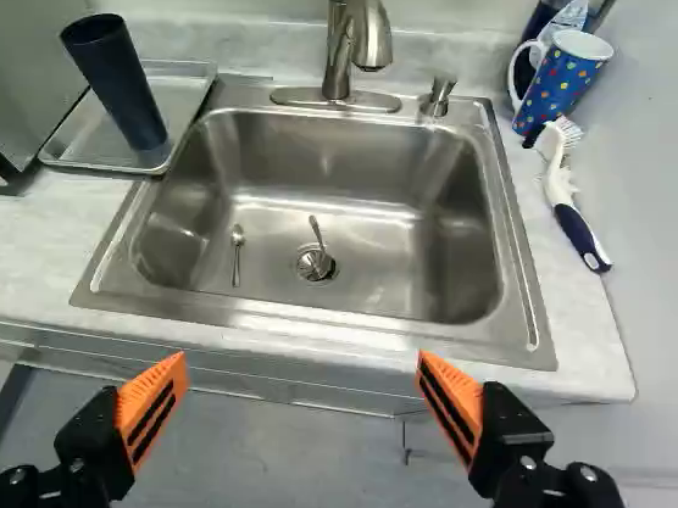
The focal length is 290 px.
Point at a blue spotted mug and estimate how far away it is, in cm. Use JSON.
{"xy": [576, 55], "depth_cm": 40.3}
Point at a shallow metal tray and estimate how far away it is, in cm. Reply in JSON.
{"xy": [88, 140], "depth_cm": 53.3}
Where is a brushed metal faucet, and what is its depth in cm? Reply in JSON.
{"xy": [359, 27], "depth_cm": 33.1}
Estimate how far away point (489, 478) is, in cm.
11.3
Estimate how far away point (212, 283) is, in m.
0.64
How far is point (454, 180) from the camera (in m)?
0.57
